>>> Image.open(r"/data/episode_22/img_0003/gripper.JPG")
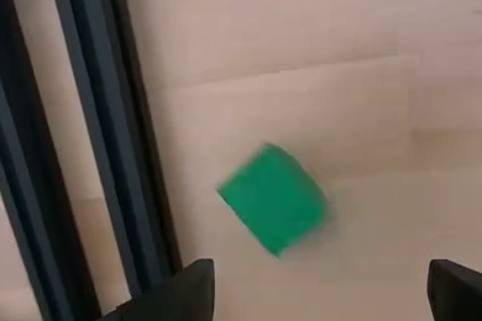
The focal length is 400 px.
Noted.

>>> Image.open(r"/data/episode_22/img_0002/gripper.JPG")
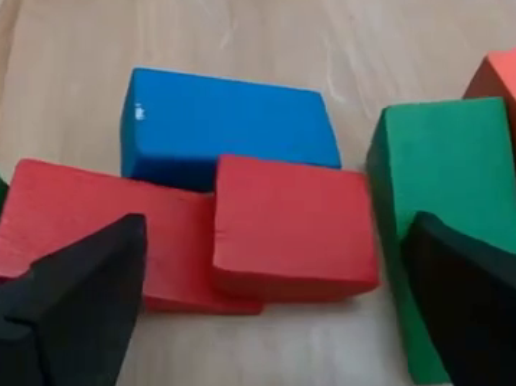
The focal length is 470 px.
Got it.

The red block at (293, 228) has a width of 37mm.
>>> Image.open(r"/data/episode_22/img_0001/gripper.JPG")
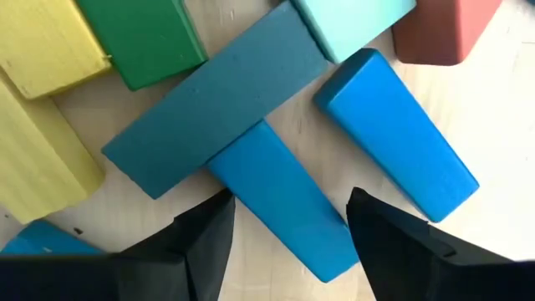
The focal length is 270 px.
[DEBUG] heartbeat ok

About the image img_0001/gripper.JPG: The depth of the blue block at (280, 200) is 98mm.
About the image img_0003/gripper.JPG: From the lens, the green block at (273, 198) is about 165mm away.
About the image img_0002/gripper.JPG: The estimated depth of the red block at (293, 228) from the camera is 105mm.
